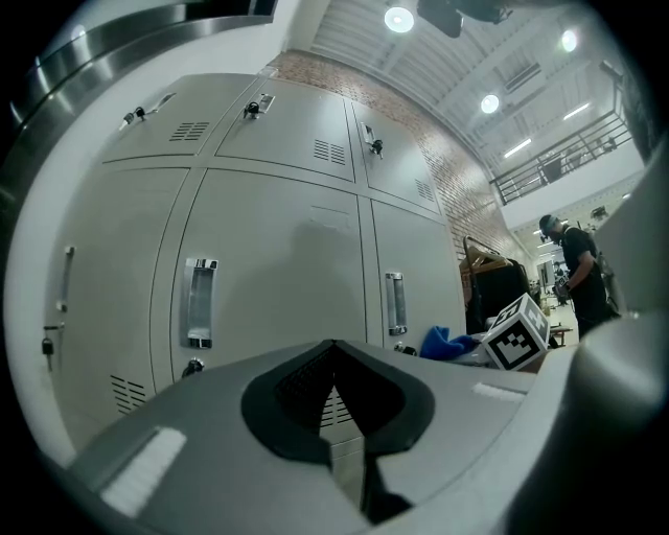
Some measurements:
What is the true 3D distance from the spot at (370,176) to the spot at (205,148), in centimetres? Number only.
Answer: 33.0
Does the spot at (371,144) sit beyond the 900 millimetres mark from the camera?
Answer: no
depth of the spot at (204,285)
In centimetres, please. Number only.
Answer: 16.1
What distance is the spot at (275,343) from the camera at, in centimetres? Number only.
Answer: 17.7
